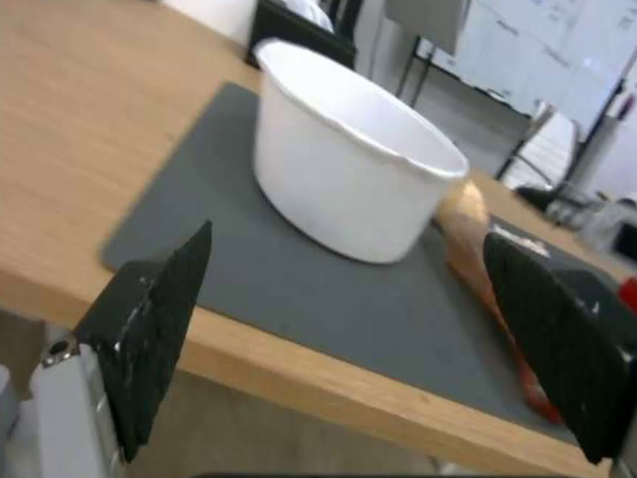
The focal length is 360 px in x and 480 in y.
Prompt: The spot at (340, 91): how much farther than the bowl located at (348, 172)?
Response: The gap is 17.1 centimeters.

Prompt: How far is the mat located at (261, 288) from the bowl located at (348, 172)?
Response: About 10.4 centimeters.

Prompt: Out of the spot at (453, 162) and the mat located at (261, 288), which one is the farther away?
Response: the spot at (453, 162)

